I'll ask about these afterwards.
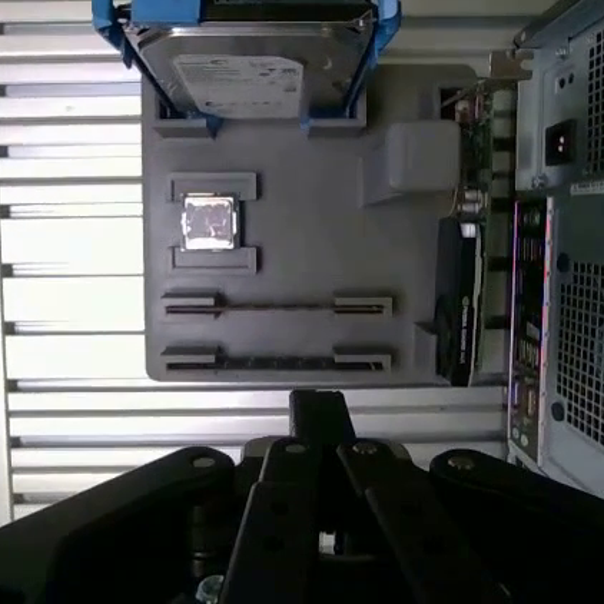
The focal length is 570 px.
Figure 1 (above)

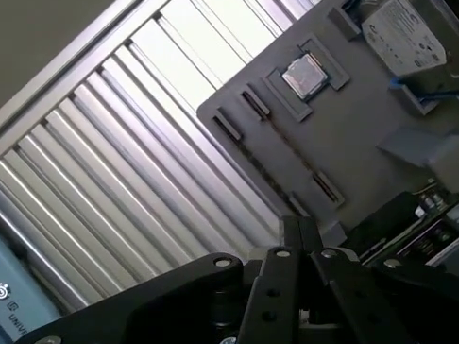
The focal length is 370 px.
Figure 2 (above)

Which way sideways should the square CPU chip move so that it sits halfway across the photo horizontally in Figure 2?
left
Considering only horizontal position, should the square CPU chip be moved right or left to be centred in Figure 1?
right
